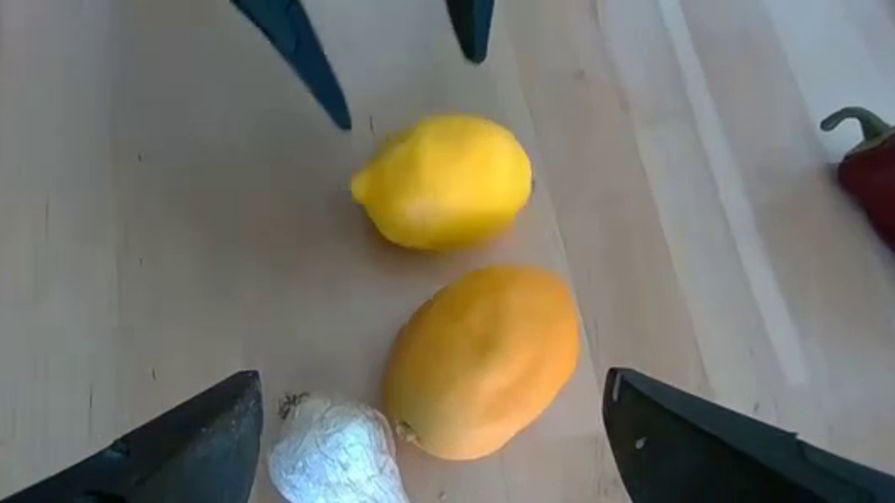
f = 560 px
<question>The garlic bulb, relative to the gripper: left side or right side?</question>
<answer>Left.</answer>
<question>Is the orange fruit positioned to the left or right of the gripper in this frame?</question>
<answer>Right.</answer>
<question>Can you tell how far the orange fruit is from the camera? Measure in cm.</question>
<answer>17.1 cm.</answer>
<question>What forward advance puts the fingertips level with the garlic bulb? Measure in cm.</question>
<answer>4.8 cm.</answer>
